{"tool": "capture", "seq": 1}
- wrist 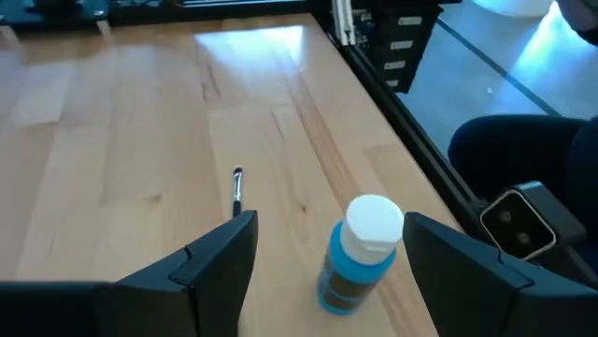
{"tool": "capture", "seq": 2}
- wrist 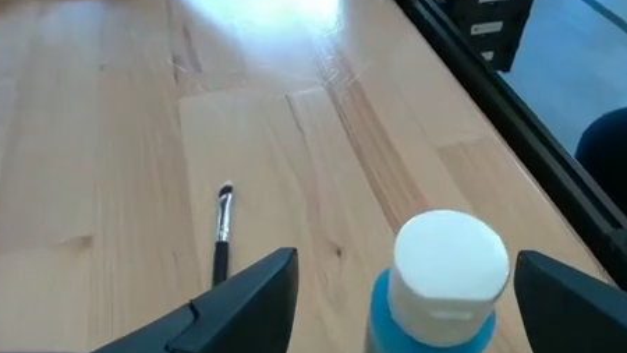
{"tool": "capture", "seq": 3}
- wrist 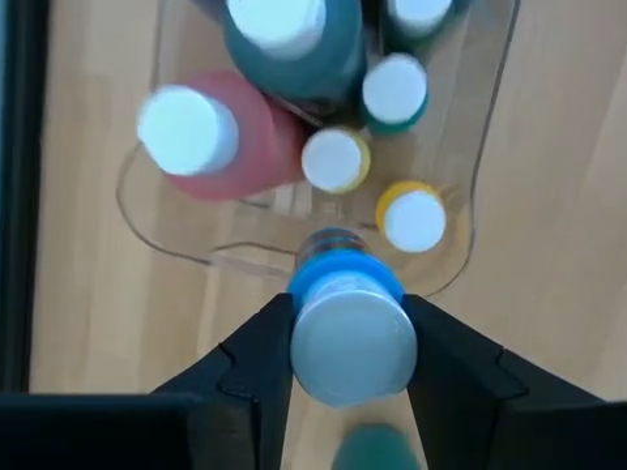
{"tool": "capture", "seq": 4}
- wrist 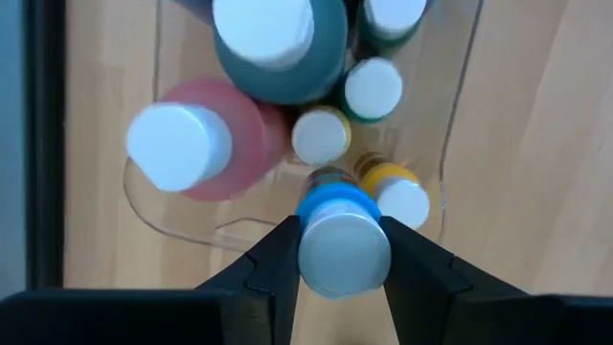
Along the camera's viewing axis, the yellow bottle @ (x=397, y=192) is 158 millimeters out.
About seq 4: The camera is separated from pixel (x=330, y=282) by 89 millimeters.
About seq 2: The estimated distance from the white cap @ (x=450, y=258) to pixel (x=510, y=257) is 134 millimeters.
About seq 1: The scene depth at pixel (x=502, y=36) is 2302 millimeters.
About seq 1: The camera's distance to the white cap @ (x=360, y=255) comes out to 137 millimeters.
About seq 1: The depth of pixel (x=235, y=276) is 83 millimeters.
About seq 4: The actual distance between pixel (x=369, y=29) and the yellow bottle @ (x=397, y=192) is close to 83 millimeters.
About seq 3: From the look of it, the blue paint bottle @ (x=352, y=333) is 87 millimeters from the camera.
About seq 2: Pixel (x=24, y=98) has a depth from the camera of 303 millimeters.
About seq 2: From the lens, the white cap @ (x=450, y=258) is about 99 millimeters away.
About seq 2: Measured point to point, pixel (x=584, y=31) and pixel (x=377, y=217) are 2152 millimeters apart.
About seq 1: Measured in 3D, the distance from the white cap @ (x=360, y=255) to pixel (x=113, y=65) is 375 millimeters.
